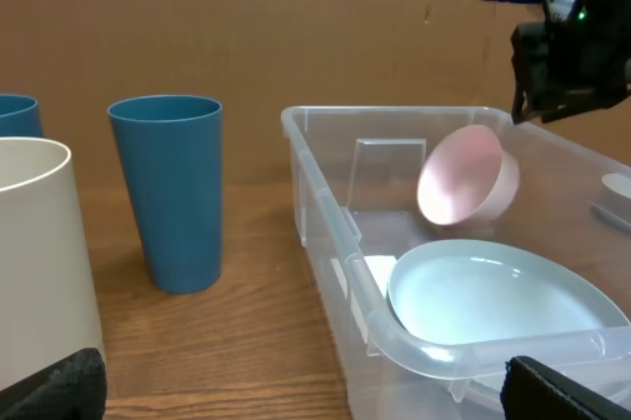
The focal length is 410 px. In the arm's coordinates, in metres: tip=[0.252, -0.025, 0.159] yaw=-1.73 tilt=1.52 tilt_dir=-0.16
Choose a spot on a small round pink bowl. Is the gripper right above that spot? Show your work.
Small round pink bowl: at (469, 183)
Spot straight below the gripper: below the picture
Error right in the picture ≈ 0.186 m
Error up in the picture ≈ 0.357 m
Picture right, in the arm's axes = (cos(yaw), sin(yaw)) = (cos(-1.73), sin(-1.73)) = (-0.159, -0.987)
Picture up, in the arm's axes = (-sin(yaw), cos(yaw)) = (0.987, -0.159)
Move = error right × picture right + error up × picture up = 0.186 × (-0.159, -0.987) + 0.357 × (0.987, -0.159) = (0.323, -0.240) m
New position = tip + move = (0.252, -0.025) + (0.323, -0.240) = (0.575, -0.265) m
Length of the move = √(0.323² + (-0.240)²) = 0.402 m
Lined up (within 0.02 m)? 0.402 ≥ 0.02, so no
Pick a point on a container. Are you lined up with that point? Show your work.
Container: at (360, 145)
Spot straight below the gripper: below the picture
Error right in the picture ≈ 0.065 m
Error up in the picture ≈ 0.407 m
Picture right, in the arm's axes = (cos(yaw), sin(yaw)) = (cos(-1.73), sin(-1.73)) = (-0.159, -0.987)
Picture up, in the arm's axes = (-sin(yaw), cos(yaw)) = (0.987, -0.159)
Move = error right × picture right + error up × picture up = 0.065 × (-0.159, -0.987) + 0.407 × (0.987, -0.159) = (0.391, -0.129) m
New position = tip + move = (0.252, -0.025) + (0.391, -0.129) = (0.643, -0.154) m
Length of the move = √(0.391² + (-0.129)²) = 0.412 m
Lined up (within 0.02 m)? 0.412 ≥ 0.02, so no
